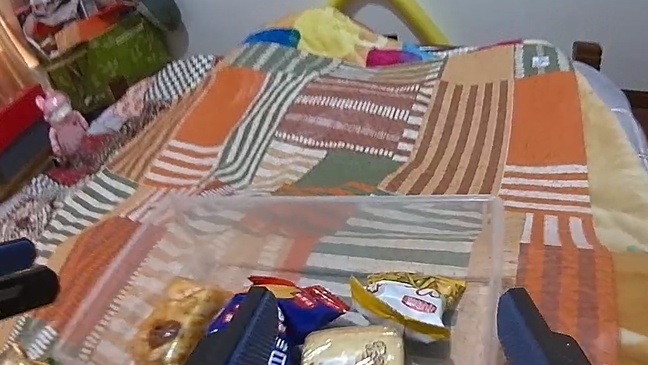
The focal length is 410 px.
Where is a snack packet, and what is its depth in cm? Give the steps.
Location: (417, 302)
Opposite edges: (353, 298), (448, 311)
Size in the image = √((448 − 353)² + (311 − 298)²) = 96 px
Actual size ≈ 5.2 cm
Depth = focal length × actual size ÷ size in the image = 410 × 5.2 ÷ 96 = 22.2 cm
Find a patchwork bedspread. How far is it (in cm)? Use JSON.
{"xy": [505, 121], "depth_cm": 52.8}
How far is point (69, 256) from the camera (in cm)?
41.3
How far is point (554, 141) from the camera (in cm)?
46.9
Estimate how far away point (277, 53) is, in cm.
72.8
